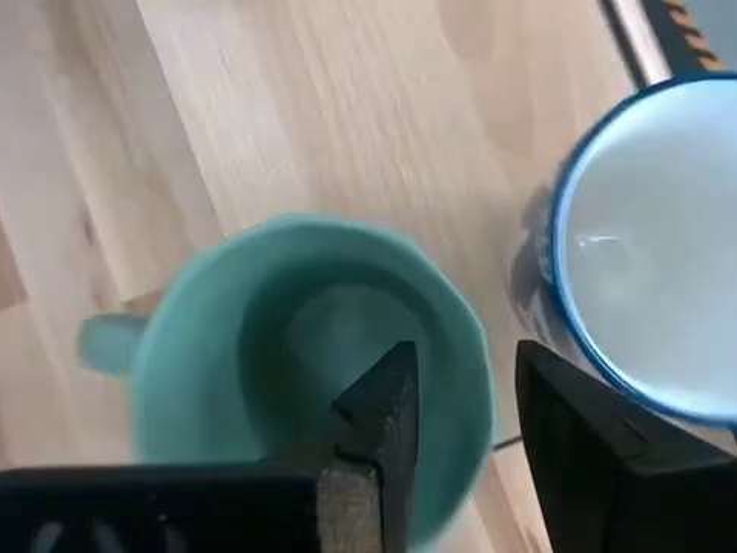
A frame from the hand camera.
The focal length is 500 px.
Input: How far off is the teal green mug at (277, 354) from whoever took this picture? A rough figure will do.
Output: 18 cm
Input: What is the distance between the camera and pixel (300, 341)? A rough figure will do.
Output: 19 cm
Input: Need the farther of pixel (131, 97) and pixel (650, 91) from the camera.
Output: pixel (131, 97)
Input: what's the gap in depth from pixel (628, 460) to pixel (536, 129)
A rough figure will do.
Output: 16 cm
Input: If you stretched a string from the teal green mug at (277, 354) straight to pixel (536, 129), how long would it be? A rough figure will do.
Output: 15 cm
